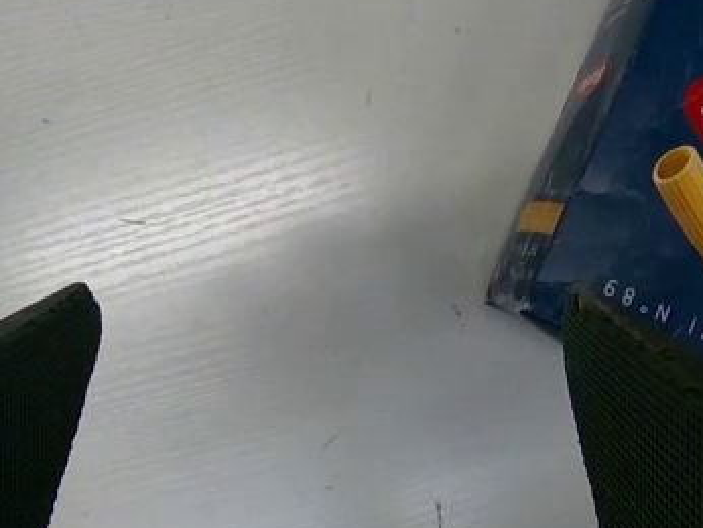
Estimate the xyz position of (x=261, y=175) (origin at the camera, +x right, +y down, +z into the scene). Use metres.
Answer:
(-0.039, -0.039, 0.347)

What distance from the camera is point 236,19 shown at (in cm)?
34.3

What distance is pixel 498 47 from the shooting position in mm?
351

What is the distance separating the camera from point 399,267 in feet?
1.157

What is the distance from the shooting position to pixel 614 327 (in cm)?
11.9

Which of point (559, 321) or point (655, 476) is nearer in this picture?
point (655, 476)

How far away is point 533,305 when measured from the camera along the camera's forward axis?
28.6cm

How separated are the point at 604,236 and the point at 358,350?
0.120 m

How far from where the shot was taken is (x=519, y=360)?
0.358m

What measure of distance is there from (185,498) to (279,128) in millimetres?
165

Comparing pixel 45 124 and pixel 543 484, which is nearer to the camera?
pixel 45 124

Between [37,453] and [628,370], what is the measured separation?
0.088 m

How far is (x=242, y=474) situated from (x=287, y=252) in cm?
9.8

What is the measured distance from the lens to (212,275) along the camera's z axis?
0.347 meters

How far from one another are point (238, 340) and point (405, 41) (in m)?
0.150

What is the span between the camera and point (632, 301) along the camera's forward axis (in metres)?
0.289

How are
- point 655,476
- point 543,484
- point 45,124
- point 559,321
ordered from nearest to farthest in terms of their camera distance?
point 655,476 < point 559,321 < point 45,124 < point 543,484

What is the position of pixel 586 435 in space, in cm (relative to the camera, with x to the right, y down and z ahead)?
(3.9, 2.8, 13.3)

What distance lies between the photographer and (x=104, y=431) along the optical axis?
0.347m

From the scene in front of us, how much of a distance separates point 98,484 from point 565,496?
8.06 inches

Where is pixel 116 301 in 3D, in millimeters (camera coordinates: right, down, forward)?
(-101, 16, 345)

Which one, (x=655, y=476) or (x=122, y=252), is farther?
(x=122, y=252)

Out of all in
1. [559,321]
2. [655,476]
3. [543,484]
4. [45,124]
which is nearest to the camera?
[655,476]
